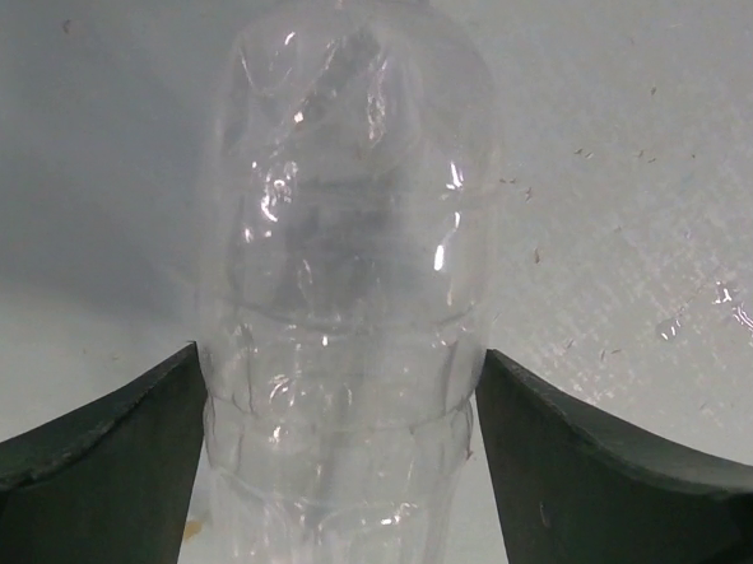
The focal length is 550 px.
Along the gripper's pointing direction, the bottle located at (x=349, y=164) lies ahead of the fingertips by 3.6 centimeters.
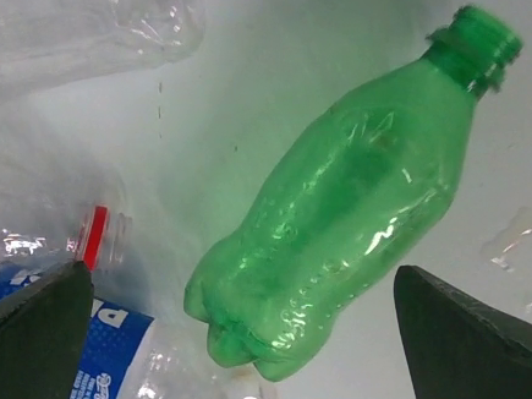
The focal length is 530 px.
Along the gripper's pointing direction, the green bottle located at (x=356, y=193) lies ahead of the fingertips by 4.1 centimeters.
